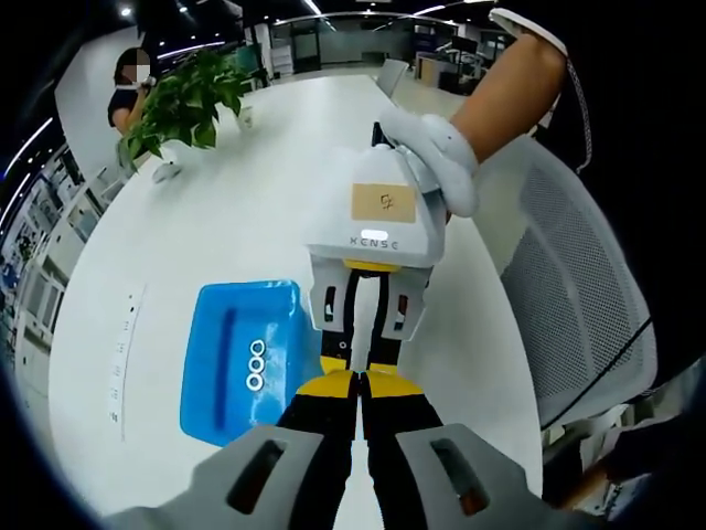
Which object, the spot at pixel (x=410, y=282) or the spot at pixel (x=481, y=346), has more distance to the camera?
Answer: The spot at pixel (x=481, y=346)
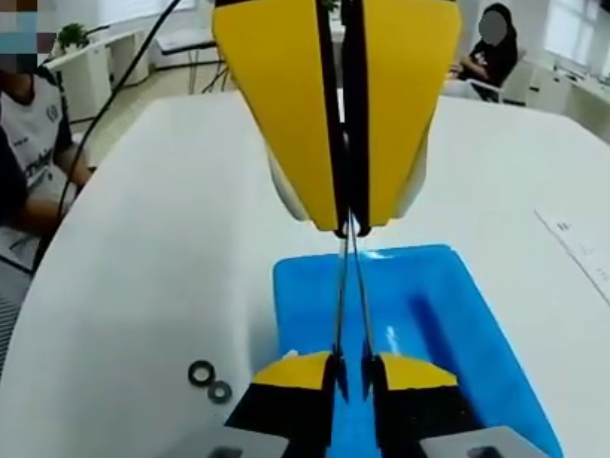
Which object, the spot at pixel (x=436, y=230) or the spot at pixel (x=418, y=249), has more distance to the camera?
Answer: The spot at pixel (x=436, y=230)
